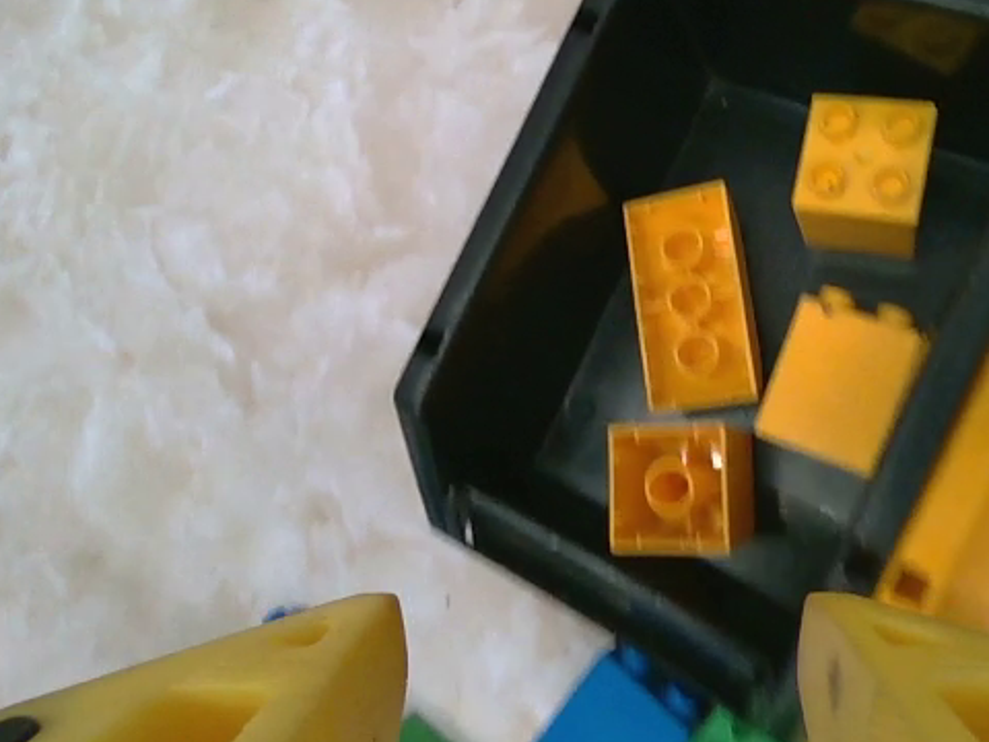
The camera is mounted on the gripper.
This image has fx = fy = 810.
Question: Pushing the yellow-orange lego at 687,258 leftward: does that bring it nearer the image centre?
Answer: Yes.

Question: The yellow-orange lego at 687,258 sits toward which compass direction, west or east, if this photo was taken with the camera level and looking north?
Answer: East.

